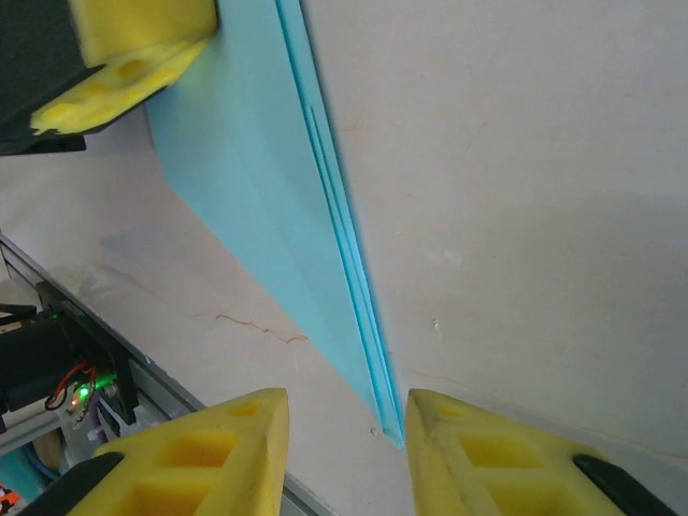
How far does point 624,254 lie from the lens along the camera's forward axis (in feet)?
0.236

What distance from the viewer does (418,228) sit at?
0.326 ft

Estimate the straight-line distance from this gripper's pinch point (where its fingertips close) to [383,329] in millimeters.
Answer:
29

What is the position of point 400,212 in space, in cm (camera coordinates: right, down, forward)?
(1.4, -1.1, 10.2)

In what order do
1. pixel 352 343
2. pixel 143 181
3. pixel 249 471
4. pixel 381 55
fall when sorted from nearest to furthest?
pixel 249 471
pixel 381 55
pixel 352 343
pixel 143 181

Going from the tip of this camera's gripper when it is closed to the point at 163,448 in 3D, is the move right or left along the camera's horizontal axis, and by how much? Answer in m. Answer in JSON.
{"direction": "left", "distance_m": 0.030}

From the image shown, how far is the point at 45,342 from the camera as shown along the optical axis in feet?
1.106

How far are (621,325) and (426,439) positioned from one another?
0.134ft

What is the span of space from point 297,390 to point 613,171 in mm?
125

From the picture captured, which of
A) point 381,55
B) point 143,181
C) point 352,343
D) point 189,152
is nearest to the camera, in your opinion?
point 381,55

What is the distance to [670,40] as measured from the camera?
0.198ft

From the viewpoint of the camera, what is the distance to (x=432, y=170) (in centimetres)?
9.2

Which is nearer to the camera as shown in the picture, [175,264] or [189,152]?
[189,152]

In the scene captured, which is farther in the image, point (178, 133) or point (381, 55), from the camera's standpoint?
point (178, 133)

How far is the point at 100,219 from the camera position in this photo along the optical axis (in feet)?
0.845

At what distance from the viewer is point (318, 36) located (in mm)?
103

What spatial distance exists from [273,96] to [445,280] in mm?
70

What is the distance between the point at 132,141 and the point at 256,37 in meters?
0.104

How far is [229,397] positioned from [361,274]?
4.76 inches

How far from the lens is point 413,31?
86 millimetres

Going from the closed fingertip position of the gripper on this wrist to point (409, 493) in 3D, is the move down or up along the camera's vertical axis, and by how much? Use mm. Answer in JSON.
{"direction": "down", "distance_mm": 40}

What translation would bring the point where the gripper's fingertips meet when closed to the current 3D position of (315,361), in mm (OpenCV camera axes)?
(-10, 2, 51)

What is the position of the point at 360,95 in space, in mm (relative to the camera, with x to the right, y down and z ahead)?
(4, -38, 99)

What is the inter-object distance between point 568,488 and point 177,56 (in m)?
0.142

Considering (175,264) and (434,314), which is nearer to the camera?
(434,314)

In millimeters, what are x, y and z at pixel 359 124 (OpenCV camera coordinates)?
(4, -32, 102)

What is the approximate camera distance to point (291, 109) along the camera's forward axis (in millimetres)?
116
